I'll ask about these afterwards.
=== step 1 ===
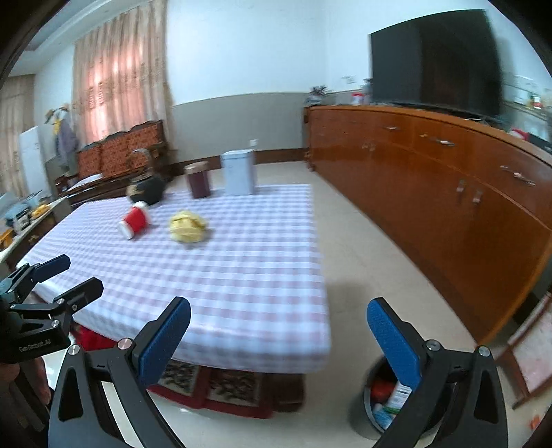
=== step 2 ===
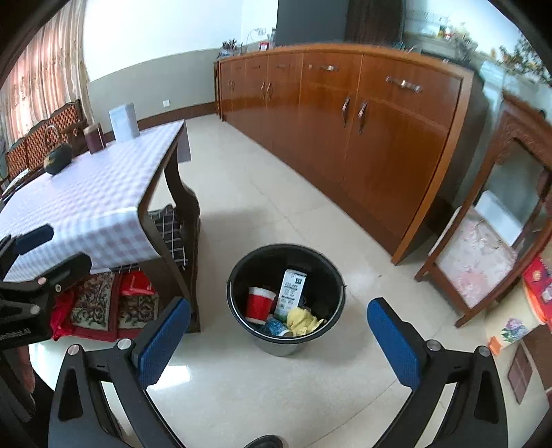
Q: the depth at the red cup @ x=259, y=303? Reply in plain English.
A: I'd estimate 471 mm.
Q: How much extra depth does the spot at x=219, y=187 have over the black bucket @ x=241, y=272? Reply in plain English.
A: Just about 642 mm.
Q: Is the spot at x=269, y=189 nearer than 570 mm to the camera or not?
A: No.
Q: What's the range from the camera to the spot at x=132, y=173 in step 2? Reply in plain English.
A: Approximately 325 mm.
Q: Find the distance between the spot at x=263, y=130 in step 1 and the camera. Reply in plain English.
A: 2478 mm, roughly.
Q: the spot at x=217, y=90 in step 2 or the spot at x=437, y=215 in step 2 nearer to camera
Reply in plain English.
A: It looks like the spot at x=437, y=215 in step 2 is nearer.
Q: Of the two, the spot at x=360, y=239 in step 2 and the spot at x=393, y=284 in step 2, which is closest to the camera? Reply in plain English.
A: Pretty sure it's the spot at x=393, y=284 in step 2.
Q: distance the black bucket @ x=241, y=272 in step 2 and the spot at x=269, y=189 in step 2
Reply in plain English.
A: It's about 717 mm.
